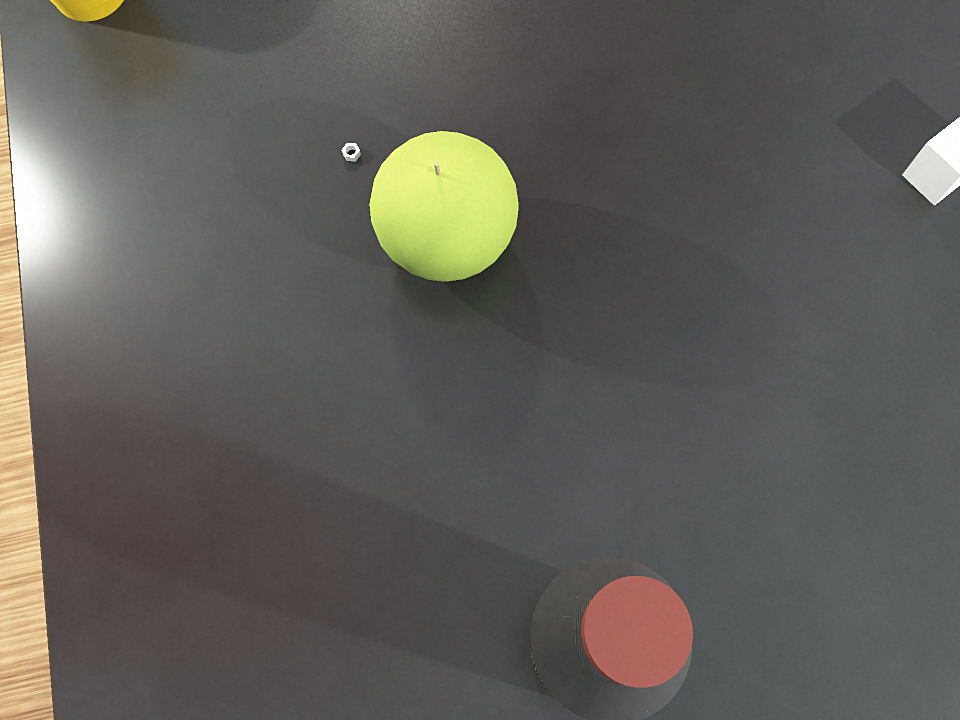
For this image, is the bottle at (615, 638) less than 0.6 metres away from the camera? Return a boolean. True
The surface at (454, 248) farther than the surface at (558, 665) by? 0.161 metres.
What is the distance between the camera and the surface at (499, 246)? 0.505 metres.
Let me know the depth of the surface at (374, 387). 0.530 metres.
Tell me the distance from the viewpoint to the surface at (826, 59). 0.579 metres.
